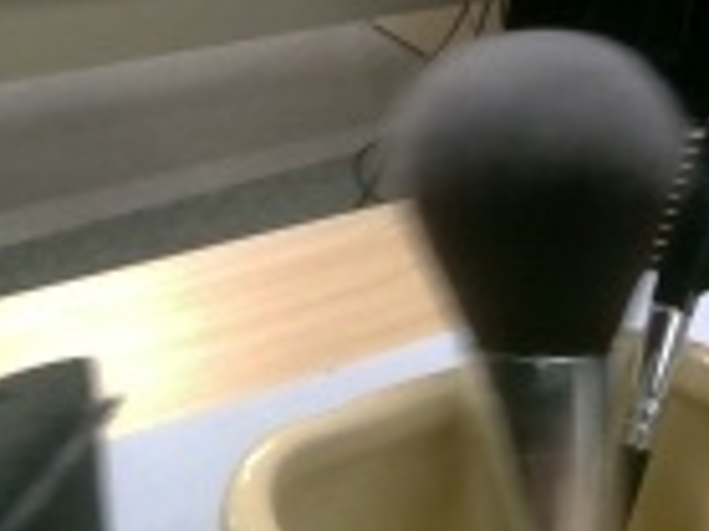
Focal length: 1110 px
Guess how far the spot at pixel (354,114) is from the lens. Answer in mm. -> approx. 1956 millimetres
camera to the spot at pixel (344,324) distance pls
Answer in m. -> approx. 0.37 metres
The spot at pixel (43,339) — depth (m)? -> approx. 0.35 metres
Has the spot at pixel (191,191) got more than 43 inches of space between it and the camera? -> yes
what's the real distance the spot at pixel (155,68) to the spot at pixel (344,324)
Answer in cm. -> approx. 133 centimetres
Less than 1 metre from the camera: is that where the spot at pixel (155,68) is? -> no
